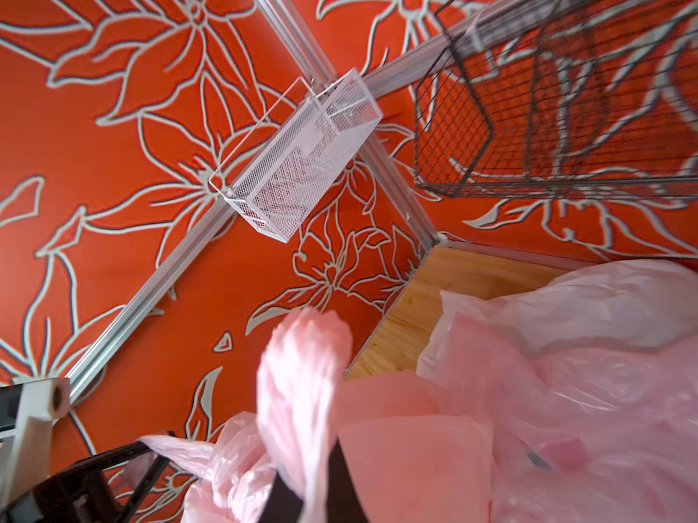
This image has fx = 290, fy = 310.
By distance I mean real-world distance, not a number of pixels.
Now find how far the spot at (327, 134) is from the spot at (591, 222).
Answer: Estimated: 413 mm.
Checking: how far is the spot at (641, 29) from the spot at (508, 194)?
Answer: Approximately 254 mm.
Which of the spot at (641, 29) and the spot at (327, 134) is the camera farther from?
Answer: The spot at (327, 134) is deeper.
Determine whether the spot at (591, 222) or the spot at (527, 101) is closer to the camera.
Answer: The spot at (527, 101) is nearer.
